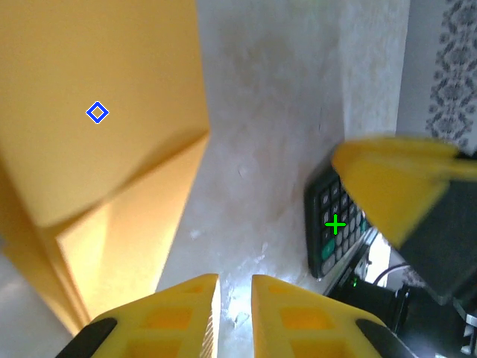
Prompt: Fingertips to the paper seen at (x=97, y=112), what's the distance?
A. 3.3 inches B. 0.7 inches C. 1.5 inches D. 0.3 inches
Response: A

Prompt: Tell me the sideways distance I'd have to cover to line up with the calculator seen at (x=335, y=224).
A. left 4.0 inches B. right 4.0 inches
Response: B

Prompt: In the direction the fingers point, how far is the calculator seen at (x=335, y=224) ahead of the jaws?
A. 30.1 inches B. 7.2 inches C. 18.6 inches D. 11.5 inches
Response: B

